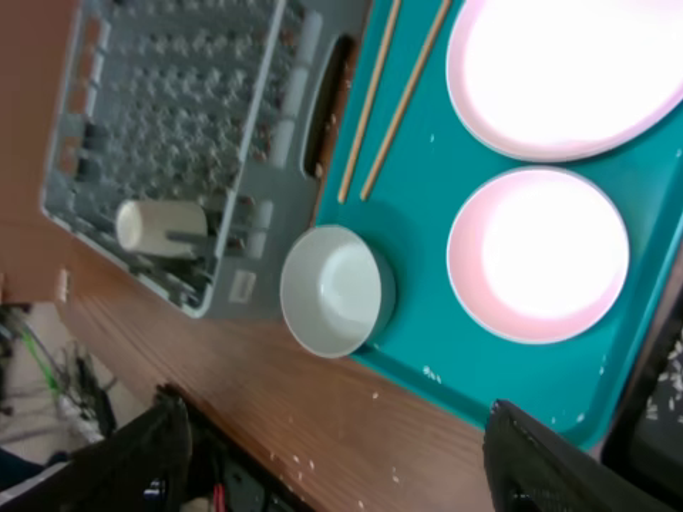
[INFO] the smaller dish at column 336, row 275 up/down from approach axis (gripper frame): 14.7 centimetres down.
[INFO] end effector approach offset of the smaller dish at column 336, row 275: 35.3 centimetres.
